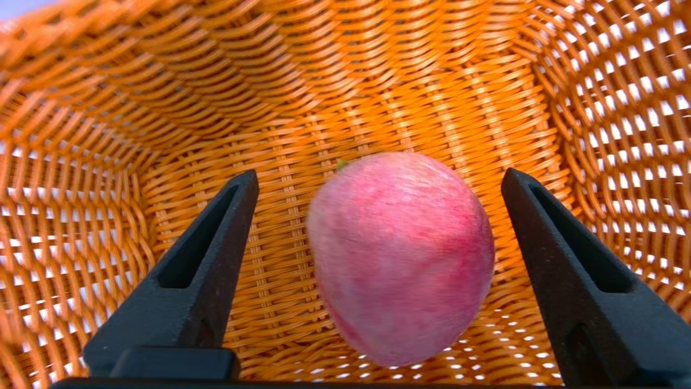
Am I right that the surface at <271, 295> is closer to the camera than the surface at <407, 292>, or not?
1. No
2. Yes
1
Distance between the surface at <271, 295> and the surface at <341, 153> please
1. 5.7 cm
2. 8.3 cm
2
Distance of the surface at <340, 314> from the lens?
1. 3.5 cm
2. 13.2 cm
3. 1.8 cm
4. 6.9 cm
2
